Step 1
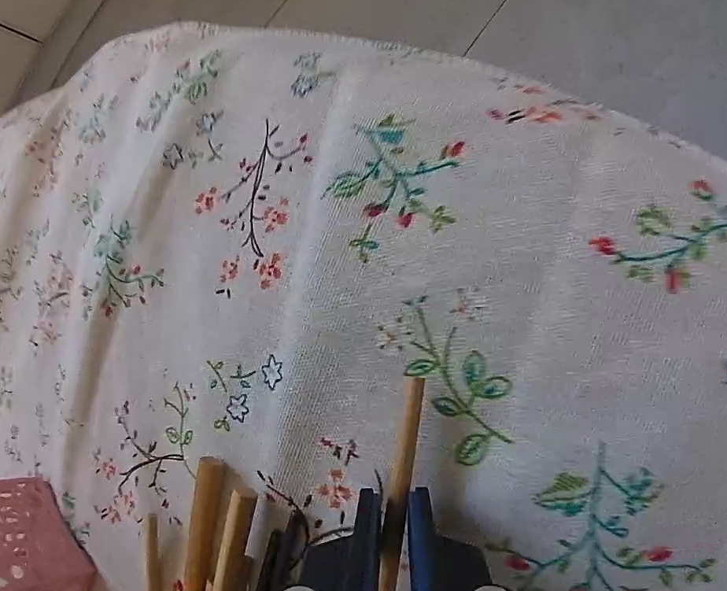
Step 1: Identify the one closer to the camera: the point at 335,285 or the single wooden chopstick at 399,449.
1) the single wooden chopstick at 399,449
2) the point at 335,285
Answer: 1
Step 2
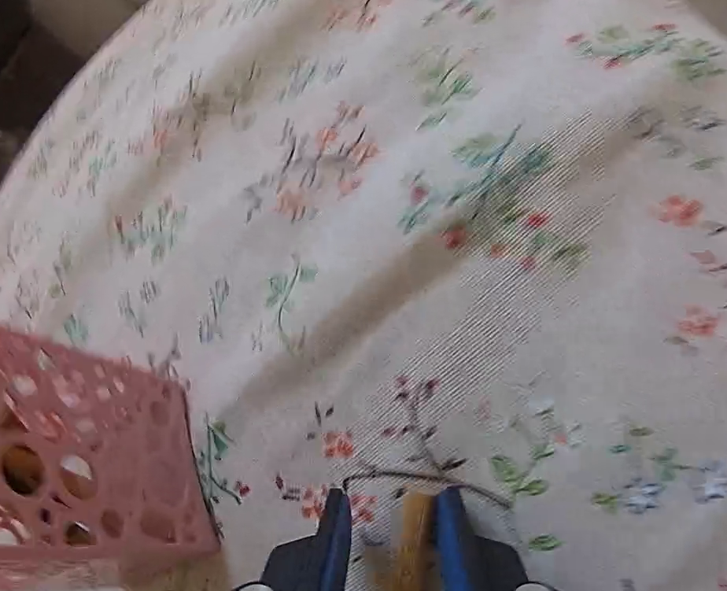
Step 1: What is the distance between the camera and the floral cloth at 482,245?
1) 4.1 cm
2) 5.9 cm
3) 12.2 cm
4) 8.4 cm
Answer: 3
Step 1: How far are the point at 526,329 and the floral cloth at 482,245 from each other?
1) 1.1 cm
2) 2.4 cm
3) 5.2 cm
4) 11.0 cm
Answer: 2
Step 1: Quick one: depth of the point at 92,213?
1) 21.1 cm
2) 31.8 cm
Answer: 1
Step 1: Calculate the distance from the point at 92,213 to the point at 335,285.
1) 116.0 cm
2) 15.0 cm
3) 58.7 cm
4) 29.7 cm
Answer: 2
